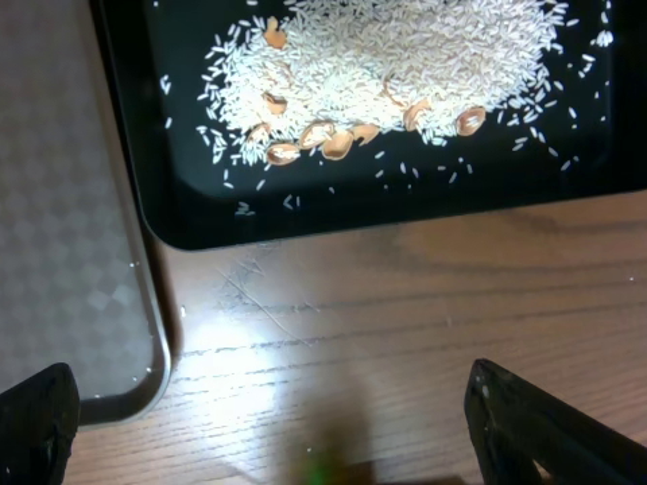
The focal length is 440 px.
Please state the horizontal and vertical adjustment that aligns the gripper's axis with the black tray @ 634,147.
Translate 20.6 cm right and 1.8 cm up.
Does the TCP fall short of the black tray @ 634,147 after 10 cm along its heading? Answer yes or no.
yes
